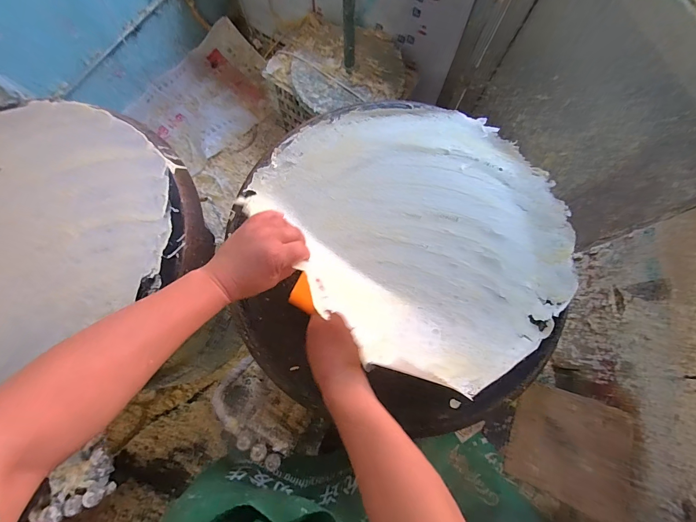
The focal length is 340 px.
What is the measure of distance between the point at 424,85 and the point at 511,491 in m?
1.381

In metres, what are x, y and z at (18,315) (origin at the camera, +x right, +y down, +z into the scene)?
(-0.533, 0.088, 0.545)

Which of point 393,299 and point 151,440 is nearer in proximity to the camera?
point 393,299

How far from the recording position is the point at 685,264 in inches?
22.14

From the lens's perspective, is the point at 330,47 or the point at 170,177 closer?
the point at 170,177

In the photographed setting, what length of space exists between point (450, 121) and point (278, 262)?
0.515m

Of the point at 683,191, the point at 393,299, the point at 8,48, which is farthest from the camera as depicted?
the point at 8,48

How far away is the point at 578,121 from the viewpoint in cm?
88.7

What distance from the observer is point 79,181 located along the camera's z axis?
0.629 m

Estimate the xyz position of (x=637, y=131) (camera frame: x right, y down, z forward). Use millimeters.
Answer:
(665, -298, 773)

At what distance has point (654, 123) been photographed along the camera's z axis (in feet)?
2.409

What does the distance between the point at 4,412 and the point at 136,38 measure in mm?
1586

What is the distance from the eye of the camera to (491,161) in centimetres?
67.6

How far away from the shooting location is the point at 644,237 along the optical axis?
2.098 feet

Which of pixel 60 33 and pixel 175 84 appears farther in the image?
pixel 175 84

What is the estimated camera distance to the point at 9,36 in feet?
3.357

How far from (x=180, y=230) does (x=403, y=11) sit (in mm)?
1104

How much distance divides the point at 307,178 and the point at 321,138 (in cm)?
9.4

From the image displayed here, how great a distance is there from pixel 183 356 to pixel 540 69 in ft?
4.106

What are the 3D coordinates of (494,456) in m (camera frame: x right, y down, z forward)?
(0.324, 0.432, 0.746)

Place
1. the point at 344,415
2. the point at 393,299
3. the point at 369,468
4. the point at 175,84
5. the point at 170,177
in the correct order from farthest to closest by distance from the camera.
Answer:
1. the point at 175,84
2. the point at 170,177
3. the point at 393,299
4. the point at 344,415
5. the point at 369,468

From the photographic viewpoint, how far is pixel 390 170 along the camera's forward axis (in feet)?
2.162

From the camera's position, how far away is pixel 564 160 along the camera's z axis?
1.003 meters
